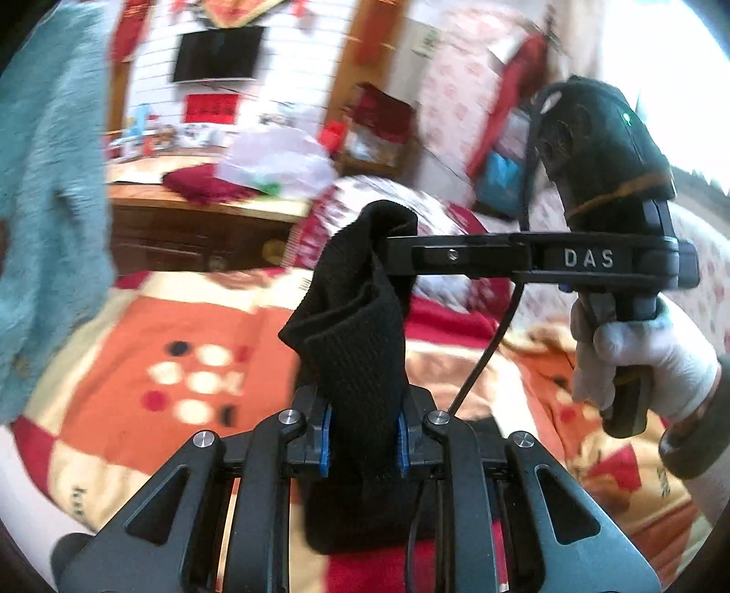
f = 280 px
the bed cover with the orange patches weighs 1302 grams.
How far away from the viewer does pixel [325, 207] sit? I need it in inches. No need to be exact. 25 inches
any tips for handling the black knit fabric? grip it firmly but don't yank it, since knit fabric can stretch or snag.
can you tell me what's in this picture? a gripper is pinching a piece of black knit fabric above a bed with a colorful orange, red and cream cover, with a gloved hand holding another gripper on the right and a cluttered desk in the background.
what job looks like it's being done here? handling or folding clothing
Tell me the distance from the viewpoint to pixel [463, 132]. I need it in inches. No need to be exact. 50 inches
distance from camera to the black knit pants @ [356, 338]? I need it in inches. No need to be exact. 3 inches
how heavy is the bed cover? it weighs 1302 grams.
